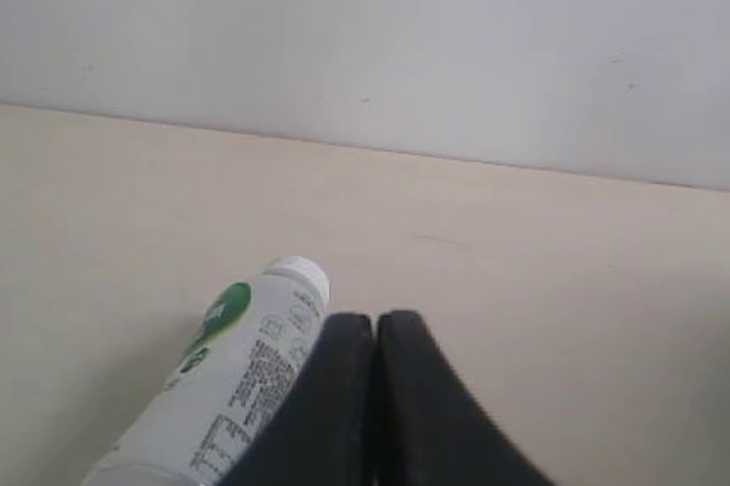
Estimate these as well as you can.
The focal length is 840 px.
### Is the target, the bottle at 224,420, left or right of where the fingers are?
Looks like left.

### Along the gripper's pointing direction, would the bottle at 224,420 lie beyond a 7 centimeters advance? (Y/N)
Y

